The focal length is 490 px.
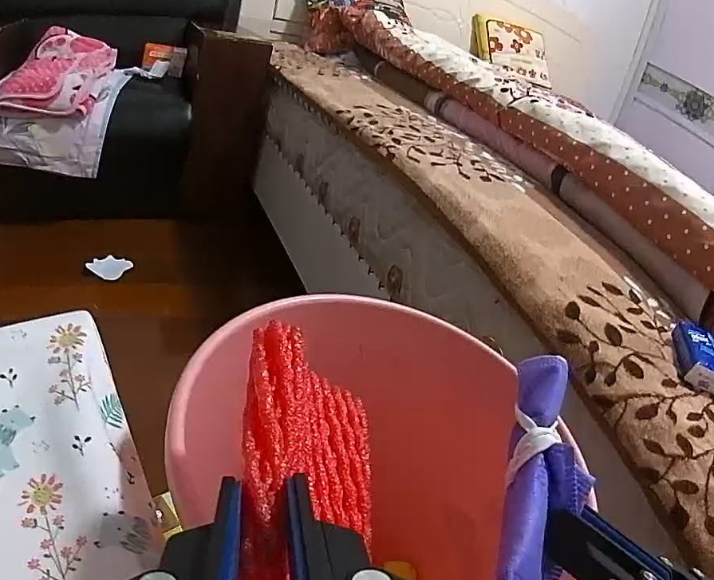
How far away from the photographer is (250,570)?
0.320 feet

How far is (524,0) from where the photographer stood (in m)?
1.94

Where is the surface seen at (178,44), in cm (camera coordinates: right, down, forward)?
(-52.7, -81.5, 137.1)

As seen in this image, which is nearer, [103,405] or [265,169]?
[103,405]

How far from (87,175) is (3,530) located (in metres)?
1.13

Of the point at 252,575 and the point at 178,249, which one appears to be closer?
the point at 252,575

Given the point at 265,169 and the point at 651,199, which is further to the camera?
the point at 265,169

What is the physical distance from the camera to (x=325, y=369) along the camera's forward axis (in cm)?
30.3

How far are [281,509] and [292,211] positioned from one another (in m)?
1.05

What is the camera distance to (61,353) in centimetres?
22.6

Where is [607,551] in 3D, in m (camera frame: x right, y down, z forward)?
(0.089, 0.081, 0.133)

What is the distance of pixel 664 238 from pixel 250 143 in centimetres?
103.2

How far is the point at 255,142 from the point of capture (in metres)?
1.27

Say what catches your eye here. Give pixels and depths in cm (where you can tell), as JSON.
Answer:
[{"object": "bed", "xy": [592, 274], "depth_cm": 53.8}, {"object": "white scrap", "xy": [109, 266], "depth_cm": 106.8}, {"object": "black armchair", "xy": [112, 34], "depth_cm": 127.0}, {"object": "purple face mask", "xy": [534, 464], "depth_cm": 16.7}, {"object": "pink bucket", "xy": [439, 385], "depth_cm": 31.7}, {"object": "red foam net sleeve", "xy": [299, 438]}]

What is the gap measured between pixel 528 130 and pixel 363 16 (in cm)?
79.9

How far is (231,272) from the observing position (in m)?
1.19

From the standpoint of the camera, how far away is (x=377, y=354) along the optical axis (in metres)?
0.31

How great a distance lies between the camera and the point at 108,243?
1144mm
